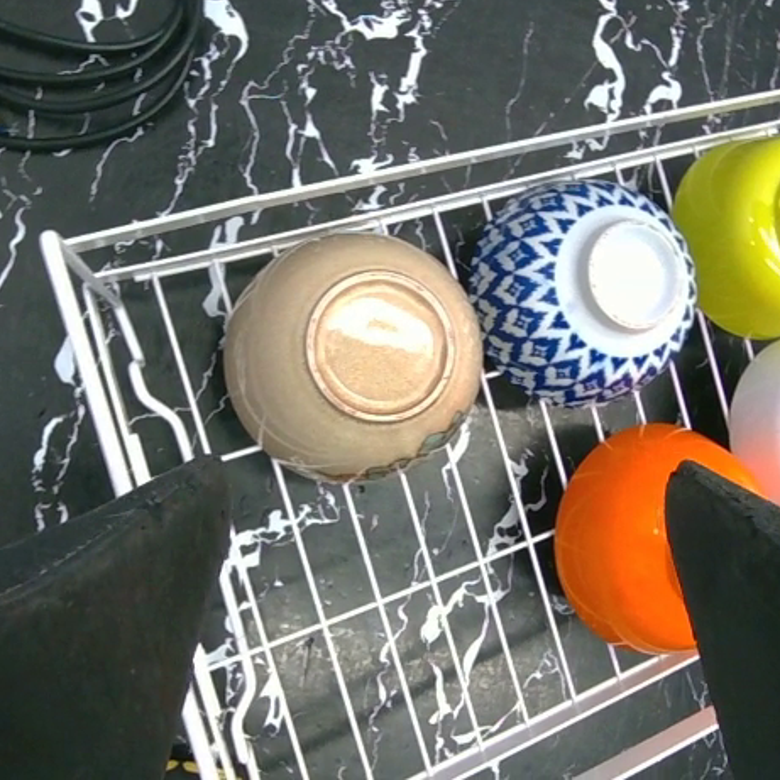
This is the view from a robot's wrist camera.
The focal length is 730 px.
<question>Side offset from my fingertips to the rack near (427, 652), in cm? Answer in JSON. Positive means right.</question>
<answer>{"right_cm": -1.4}</answer>
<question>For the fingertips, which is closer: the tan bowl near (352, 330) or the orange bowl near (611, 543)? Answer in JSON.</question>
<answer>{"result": "tan bowl"}</answer>
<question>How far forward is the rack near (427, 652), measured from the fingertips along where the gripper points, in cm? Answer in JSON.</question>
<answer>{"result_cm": 5.6}</answer>
